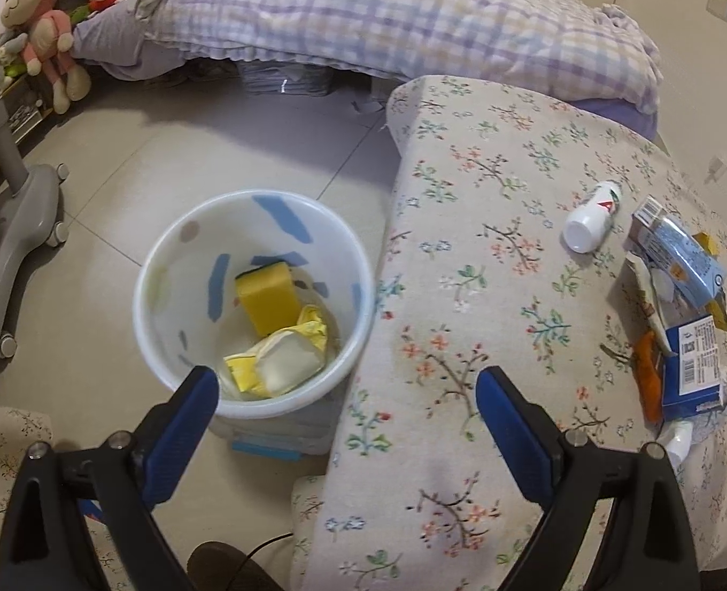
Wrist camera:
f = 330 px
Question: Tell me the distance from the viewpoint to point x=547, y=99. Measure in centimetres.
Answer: About 33.0 cm from the camera.

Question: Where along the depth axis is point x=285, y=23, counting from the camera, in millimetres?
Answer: About 436 mm.

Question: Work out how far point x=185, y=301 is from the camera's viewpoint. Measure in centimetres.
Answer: 28.4 cm, roughly.

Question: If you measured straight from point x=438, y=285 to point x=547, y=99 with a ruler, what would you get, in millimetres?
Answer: 333 mm

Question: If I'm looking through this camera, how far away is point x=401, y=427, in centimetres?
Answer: I'd say 18.4 cm.

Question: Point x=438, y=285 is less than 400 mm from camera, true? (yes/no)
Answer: Yes.

